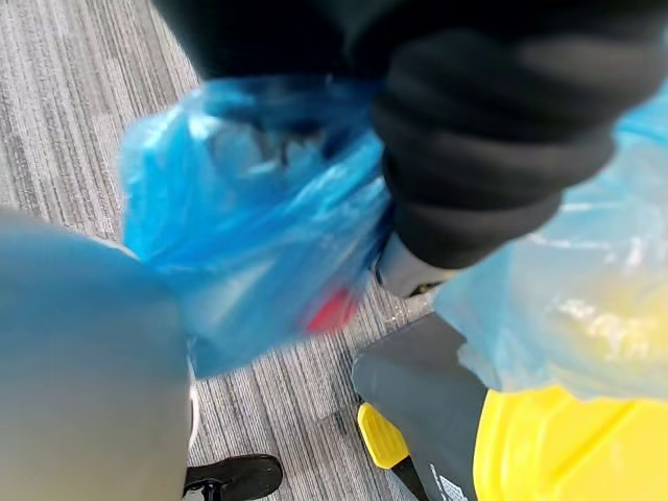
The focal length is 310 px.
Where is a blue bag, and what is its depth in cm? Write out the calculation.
Pixel: (258, 203)
Edge pixels: (239, 80), (272, 346)
Apparent size = √((272 − 239)² + (346 − 80)²) = 268 px
Actual size ≈ 7.1 cm
Distance from the camera = focal length × actual size ÷ apparent size = 310 × 7.1 ÷ 268 = 8.2 cm
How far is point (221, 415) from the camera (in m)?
0.55
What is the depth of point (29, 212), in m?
0.50
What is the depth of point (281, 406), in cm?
57.8
